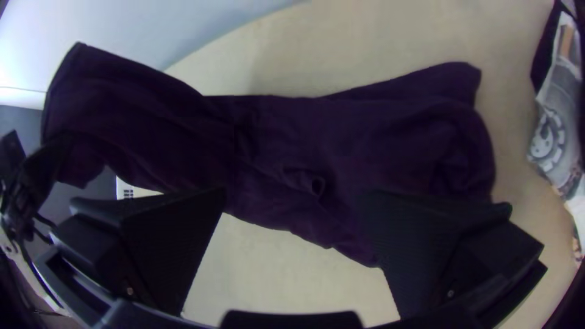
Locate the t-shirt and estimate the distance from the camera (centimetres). (342,140), 17.5cm
